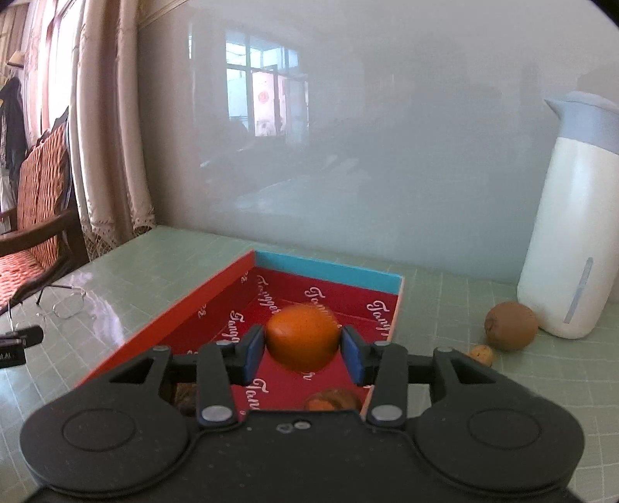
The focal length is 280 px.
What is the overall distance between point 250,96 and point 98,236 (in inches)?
18.26

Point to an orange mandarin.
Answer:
(302, 337)

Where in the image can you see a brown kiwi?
[511,327]

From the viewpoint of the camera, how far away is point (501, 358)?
0.218m

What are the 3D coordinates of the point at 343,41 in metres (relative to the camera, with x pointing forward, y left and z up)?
(0.319, -0.057, 0.316)

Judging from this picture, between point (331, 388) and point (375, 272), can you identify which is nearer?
point (331, 388)

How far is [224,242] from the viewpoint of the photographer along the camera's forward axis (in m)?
0.484

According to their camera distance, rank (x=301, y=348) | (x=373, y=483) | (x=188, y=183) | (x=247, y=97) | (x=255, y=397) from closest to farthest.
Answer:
(x=373, y=483)
(x=301, y=348)
(x=255, y=397)
(x=247, y=97)
(x=188, y=183)

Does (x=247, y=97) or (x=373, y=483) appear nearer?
(x=373, y=483)

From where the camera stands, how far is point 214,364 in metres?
0.080

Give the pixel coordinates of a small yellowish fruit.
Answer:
[482,354]

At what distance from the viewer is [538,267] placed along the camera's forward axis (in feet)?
0.781

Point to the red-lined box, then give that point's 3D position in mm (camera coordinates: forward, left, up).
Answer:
(329, 267), at (287, -26, -4)

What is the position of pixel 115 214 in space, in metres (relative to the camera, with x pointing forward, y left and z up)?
(0.575, 0.445, 0.117)

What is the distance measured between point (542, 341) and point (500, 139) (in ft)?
0.822

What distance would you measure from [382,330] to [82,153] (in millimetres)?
679

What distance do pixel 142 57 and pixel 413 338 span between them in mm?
795

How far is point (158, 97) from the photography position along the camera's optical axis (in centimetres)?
51.1

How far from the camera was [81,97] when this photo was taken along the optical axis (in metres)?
0.414

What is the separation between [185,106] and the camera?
1.606ft

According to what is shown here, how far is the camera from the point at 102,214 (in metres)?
0.542
